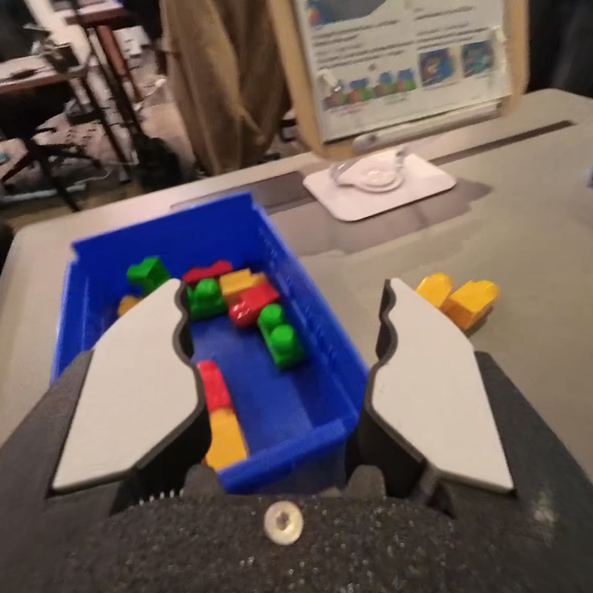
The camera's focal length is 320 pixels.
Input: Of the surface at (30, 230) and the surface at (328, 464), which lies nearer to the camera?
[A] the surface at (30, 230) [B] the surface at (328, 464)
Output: [B] the surface at (328, 464)
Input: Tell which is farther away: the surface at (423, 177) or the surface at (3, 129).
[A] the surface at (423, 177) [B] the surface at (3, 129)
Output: [B] the surface at (3, 129)
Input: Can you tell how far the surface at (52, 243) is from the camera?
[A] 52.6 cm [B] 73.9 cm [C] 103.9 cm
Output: [A] 52.6 cm
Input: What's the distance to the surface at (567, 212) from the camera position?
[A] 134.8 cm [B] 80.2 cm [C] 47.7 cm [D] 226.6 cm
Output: [C] 47.7 cm
